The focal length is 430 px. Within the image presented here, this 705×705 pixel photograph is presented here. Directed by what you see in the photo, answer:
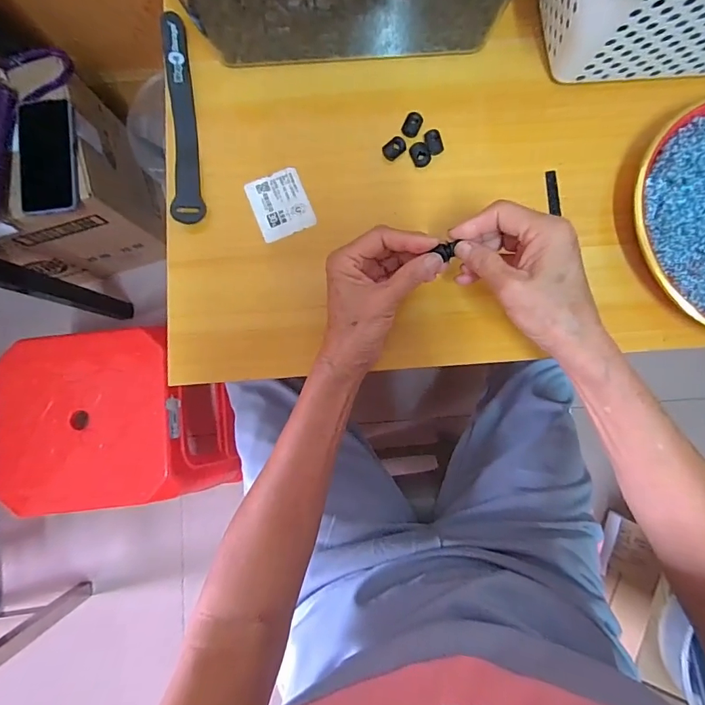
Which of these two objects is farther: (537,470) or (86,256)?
(86,256)

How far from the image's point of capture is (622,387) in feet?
0.879

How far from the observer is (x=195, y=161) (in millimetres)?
383

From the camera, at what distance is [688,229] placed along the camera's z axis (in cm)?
34.7

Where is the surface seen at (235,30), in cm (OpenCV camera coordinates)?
(-9.7, -26.9, 34.5)

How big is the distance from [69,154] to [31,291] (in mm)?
220

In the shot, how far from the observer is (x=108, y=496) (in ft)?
2.088

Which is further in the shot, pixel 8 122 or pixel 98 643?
pixel 98 643

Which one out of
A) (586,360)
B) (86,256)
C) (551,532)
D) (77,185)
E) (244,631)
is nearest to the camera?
(586,360)

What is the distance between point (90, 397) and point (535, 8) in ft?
2.298

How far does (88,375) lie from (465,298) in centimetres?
53.1

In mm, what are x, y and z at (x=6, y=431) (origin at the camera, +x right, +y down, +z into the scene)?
(-484, 109, 624)

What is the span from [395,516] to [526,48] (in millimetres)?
505

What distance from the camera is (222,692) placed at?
10.51 inches

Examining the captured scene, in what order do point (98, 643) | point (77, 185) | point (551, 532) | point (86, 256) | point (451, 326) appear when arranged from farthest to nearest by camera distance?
point (98, 643) → point (86, 256) → point (77, 185) → point (551, 532) → point (451, 326)

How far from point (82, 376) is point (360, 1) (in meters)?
0.572

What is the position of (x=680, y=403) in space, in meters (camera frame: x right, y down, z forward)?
(0.666, 0.101, 0.859)

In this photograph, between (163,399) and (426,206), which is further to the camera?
(163,399)

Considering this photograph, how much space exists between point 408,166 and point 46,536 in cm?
99.5

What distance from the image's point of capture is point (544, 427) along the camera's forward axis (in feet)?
1.748

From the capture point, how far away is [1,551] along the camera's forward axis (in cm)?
82.8

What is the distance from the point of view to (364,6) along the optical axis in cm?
32.3

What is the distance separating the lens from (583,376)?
0.273m
